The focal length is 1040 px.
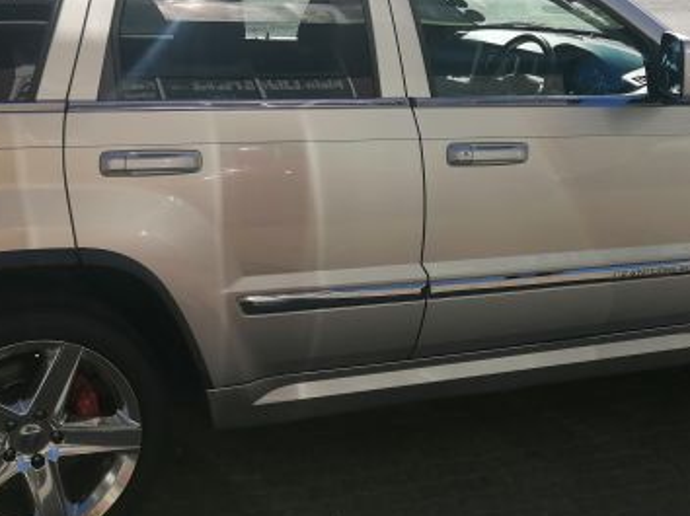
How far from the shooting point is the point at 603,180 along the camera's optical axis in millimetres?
3229

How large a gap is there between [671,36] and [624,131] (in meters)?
0.34

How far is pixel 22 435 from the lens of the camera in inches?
108

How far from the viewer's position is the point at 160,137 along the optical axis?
2656 mm

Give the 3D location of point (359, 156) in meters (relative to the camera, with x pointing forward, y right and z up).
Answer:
(2.89, 0.04, 0.28)

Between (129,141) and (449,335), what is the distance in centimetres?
114

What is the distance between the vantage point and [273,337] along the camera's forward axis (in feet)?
9.59

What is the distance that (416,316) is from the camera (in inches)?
121

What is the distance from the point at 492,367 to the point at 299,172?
92cm

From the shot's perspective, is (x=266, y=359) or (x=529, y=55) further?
(x=529, y=55)

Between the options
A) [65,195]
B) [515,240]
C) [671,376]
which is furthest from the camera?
[671,376]

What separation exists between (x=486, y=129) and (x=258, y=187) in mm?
729

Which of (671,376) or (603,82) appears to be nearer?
(603,82)

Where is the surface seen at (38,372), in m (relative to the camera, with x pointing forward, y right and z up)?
(2.74, -0.81, -0.30)

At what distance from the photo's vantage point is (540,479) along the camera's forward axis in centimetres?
340

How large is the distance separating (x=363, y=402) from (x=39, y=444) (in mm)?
920

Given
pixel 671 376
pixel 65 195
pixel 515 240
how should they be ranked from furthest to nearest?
pixel 671 376 → pixel 515 240 → pixel 65 195

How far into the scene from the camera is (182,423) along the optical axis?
3.67 m

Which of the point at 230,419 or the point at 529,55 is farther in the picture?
the point at 529,55

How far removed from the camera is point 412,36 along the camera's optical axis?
301cm

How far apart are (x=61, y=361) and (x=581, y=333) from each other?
1.63 meters

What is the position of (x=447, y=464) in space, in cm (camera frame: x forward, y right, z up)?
(346, 32, -65)

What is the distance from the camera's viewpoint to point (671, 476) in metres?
3.46
